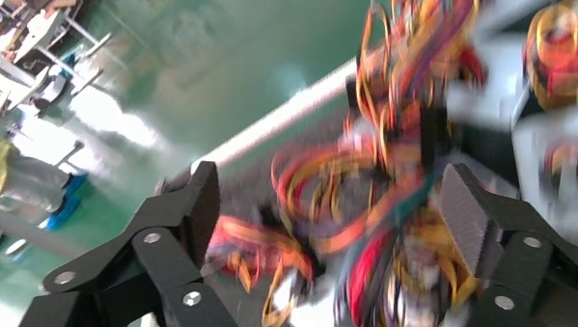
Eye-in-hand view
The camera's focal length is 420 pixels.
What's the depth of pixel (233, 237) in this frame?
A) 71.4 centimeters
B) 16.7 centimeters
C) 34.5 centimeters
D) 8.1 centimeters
C)
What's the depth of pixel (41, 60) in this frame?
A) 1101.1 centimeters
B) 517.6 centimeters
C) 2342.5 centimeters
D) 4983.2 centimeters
B)
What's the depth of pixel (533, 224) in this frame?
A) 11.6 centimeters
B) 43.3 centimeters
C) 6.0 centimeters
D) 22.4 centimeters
A)
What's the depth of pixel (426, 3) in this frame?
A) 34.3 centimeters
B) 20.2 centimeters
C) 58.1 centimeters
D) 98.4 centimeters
A)
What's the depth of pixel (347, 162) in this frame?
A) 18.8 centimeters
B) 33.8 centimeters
B)
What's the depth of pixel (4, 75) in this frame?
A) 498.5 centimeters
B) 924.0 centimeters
A)
